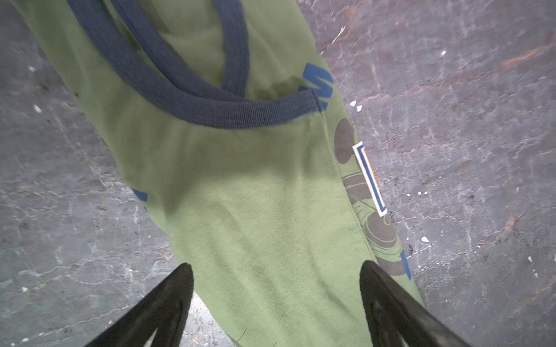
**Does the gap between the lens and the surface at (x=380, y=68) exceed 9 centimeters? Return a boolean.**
True

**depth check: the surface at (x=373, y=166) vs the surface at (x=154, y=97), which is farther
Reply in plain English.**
Of the surface at (x=373, y=166) and the surface at (x=154, y=97), the camera is farther from the surface at (x=373, y=166).

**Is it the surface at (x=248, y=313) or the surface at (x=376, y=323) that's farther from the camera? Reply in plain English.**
Checking the surface at (x=248, y=313) against the surface at (x=376, y=323), the farther from the camera turns out to be the surface at (x=248, y=313).

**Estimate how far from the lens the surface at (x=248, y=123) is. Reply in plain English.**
The surface at (x=248, y=123) sits 14.3 centimeters from the camera.

